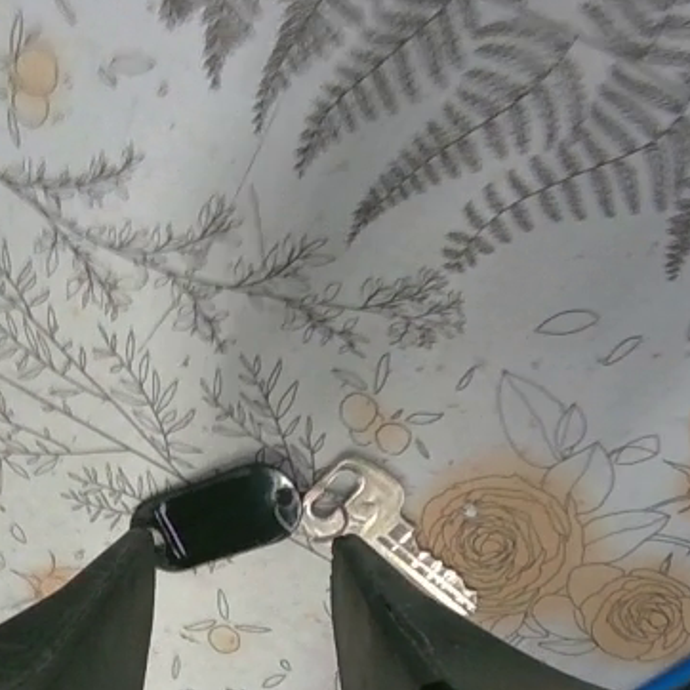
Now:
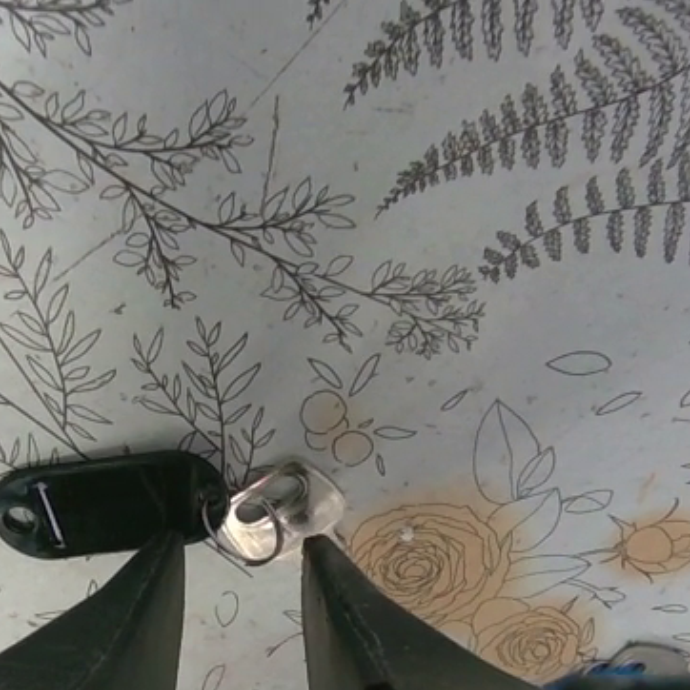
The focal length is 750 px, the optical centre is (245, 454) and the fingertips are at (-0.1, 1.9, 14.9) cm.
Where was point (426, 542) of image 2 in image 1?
[490, 515]
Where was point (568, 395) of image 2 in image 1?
[569, 353]
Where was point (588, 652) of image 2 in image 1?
out of view
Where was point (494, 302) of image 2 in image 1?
[468, 289]
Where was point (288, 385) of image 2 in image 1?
[324, 394]
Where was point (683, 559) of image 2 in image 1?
out of view
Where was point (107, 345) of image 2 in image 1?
[184, 391]
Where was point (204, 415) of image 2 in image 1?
[267, 432]
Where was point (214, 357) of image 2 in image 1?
[261, 383]
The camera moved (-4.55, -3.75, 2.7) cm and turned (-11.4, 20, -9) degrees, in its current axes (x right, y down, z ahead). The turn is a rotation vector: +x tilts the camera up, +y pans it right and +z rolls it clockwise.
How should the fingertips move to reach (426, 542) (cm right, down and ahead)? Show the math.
Same point in image 1: (490, 515)
Lens distortion: small
With the camera's turn undone = (490, 515) rotated by (11.4, -20, 9) degrees = (220, 381)
Disparity in x = 220 - 426 = -206 px
Pixels from centre = 220 - 245 = -25 px
Depth = (focal length × move right - pixels from centre × move ahead) / disparity = (750 × (-4.55) - (-25) × 2.7) / (-206) = (-3412.5 - (-67.5)) / (-206) = -3345 / (-206) = 16.2 cm
Right of the camera = (x - centre x) × depth / focal length = (426 - 245) × 16.2 / 750 = 3.9 cm
Down from the camera = (y - centre y) × depth / focal length = (542 - 454) × 16.2 / 750 = 1.9 cm
From the fingertips = (right, down, depth) - fingertips = (3.9, 1.9, 16.2) - (-0.1, 1.9, 14.9) = (4.0, 0.0, 1.3) cm
Is that point where the fingertips would close? maybe
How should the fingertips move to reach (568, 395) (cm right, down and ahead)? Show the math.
Same point in image 1: (569, 353)
Lens distortion: small
With the camera's turn undone = (569, 353) rotated by (11.4, -20, 9) degrees = (318, 240)
Disparity in x = 318 - 568 = -250 px
Pixels from centre = 318 - 245 = 73 px
Depth = (focal length × move right - pixels from centre × move ahead) / disparity = (750 × (-4.55) - 73 × 2.7) / (-250) = (-3412.5 - 197.1) / (-250) = -3609.6 / (-250) = 14.4 cm
Right of the camera = (x - centre x) × depth / focal length = (568 - 245) × 14.4 / 750 = 6.2 cm
Down from the camera = (y - centre y) × depth / focal length = (395 - 454) × 14.4 / 750 = -1.1 cm
From the fingertips = (right, down, depth) - fingertips = (6.2, -1.1, 14.4) - (-0.1, 1.9, 14.9) = (6.3, -3.0, -0.5) cm
Is that point where the fingertips would close? no
